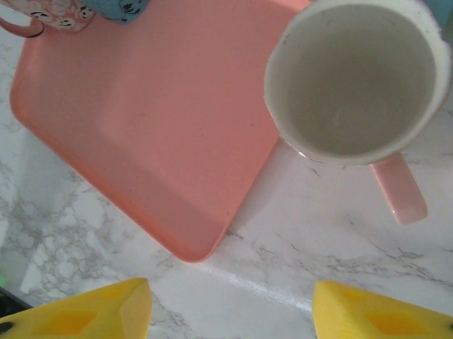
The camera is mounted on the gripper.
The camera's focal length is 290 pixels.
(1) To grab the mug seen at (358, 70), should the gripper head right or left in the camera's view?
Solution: right
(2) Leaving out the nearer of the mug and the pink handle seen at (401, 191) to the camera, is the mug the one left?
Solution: yes
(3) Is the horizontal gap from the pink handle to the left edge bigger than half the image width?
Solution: yes
